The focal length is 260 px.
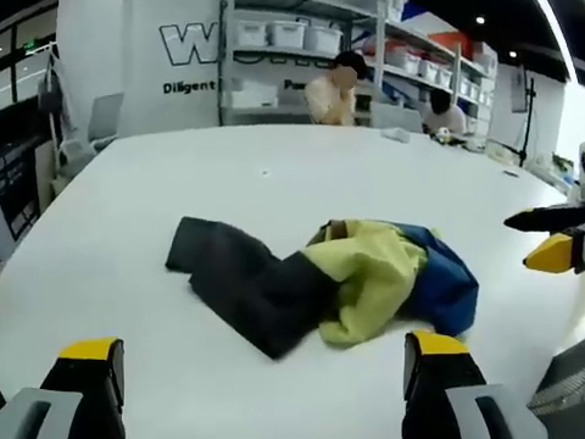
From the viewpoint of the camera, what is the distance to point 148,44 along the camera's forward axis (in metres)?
1.79

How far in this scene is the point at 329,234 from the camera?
30.9 cm

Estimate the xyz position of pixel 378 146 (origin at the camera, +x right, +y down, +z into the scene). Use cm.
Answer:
(32.0, -26.3, 89.0)

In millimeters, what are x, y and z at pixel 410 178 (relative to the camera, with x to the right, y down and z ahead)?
(308, -105, 620)

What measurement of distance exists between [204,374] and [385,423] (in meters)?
0.15

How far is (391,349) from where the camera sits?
20.4cm

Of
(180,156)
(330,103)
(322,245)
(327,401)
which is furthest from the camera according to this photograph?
(330,103)

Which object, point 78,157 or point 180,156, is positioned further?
point 78,157

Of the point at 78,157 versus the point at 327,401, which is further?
the point at 78,157

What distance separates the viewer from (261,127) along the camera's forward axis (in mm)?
1021

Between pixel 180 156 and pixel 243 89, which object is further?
pixel 243 89

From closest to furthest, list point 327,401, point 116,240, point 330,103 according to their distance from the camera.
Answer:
point 327,401 → point 116,240 → point 330,103

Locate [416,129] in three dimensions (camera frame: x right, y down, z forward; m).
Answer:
(0.806, -0.566, 1.457)

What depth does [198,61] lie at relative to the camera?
83.09 inches

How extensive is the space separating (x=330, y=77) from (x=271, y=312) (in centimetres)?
172.1

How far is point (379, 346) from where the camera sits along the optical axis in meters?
0.21

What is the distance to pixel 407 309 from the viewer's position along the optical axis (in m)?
0.25

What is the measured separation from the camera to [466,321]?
0.661ft

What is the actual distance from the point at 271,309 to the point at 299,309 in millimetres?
24

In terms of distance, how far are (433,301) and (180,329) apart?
0.24 meters

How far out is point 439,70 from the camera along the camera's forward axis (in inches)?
101.07

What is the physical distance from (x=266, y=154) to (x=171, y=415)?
0.63 meters

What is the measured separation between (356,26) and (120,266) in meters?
3.48
